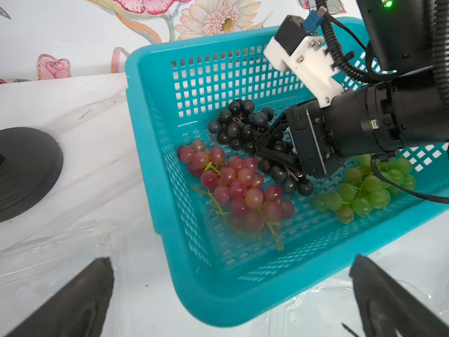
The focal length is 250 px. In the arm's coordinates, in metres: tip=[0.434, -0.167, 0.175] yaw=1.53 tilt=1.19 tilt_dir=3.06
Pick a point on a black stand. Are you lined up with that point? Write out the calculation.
Black stand: at (0, 175)
Where the gripper would land if lowered straight down: (223, 301)
Offset right in the image ≈ -0.232 m
Offset up in the image ≈ 0.114 m
Image right, in the arm's axes = (cos(yaw), sin(yaw)) = (cos(1.53), sin(1.53)) = (0.041, 0.999)
Image up, in the arm's axes = (-sin(yaw), cos(yaw)) = (-0.999, 0.041)
Move = offset right × image right + offset up × image up = -0.232 × (0.041, 0.999) + 0.114 × (-0.999, 0.041) = (-0.123, -0.227) m
Target = tip + move = (0.434, -0.167) + (-0.123, -0.227) = (0.311, -0.394) m
Distance to move = √((-0.123)² + (-0.227)²) = 0.258 m
Lined up (within 0.02 m)? 0.258 ≥ 0.02, so no
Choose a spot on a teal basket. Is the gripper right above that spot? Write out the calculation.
Teal basket: at (186, 93)
Where the gripper would land if lowered straight down: (223, 301)
Offset right in the image ≈ -0.050 m
Offset up in the image ≈ 0.217 m
Image right, in the arm's axes = (cos(yaw), sin(yaw)) = (cos(1.53), sin(1.53)) = (0.041, 0.999)
Image up, in the arm's axes = (-sin(yaw), cos(yaw)) = (-0.999, 0.041)
Move = offset right × image right + offset up × image up = -0.050 × (0.041, 0.999) + 0.217 × (-0.999, 0.041) = (-0.219, -0.041) m
Target = tip + move = (0.434, -0.167) + (-0.219, -0.041) = (0.215, -0.208) m
Distance to move = √((-0.219)² + (-0.041)²) = 0.223 m
Lined up (within 0.02 m)? 0.223 ≥ 0.02, so no
